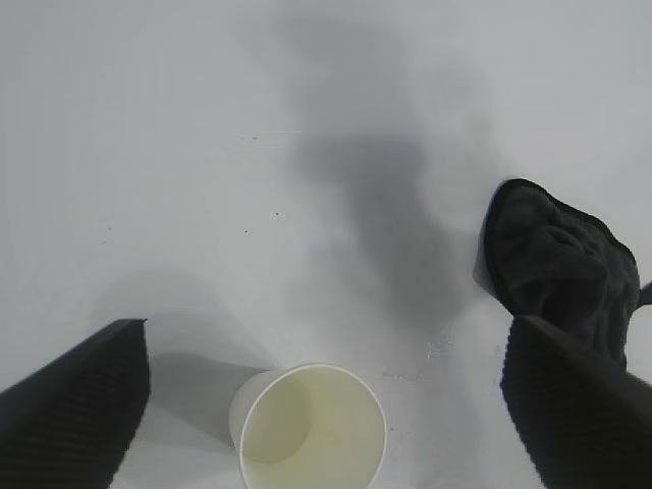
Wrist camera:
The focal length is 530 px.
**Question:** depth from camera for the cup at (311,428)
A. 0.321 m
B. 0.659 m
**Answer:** A

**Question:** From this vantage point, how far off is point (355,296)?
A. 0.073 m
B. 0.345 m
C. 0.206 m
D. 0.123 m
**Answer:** B

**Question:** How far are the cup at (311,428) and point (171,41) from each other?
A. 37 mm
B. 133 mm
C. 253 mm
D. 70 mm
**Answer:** C

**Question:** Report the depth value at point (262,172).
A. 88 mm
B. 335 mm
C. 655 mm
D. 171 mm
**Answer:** B

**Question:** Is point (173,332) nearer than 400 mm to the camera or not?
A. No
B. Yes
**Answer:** B

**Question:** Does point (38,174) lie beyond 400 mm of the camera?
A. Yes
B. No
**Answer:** B

